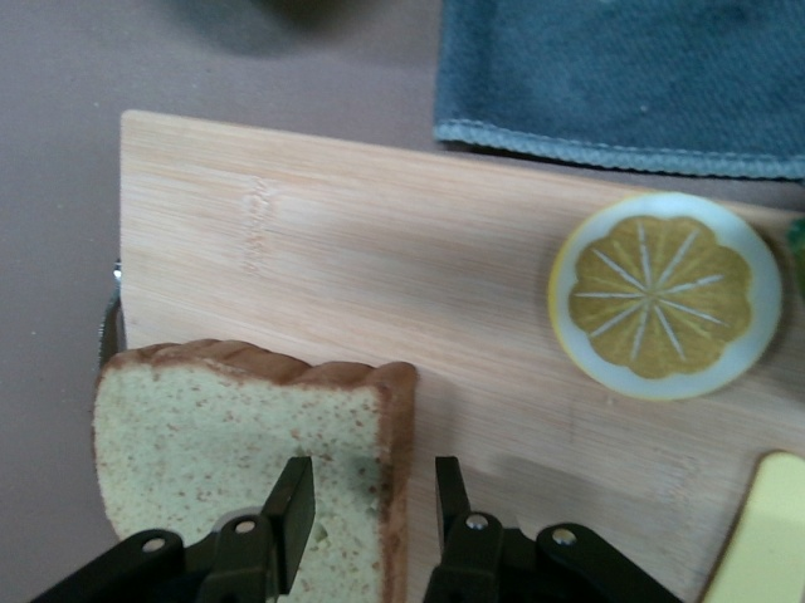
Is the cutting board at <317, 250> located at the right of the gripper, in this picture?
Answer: nope
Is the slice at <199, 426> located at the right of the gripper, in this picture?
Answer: nope
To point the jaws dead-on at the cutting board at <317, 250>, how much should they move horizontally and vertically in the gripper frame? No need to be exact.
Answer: left by 2 cm / up by 8 cm
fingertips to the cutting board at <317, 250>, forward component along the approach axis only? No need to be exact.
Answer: 2 cm
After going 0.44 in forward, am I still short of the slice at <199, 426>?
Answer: yep
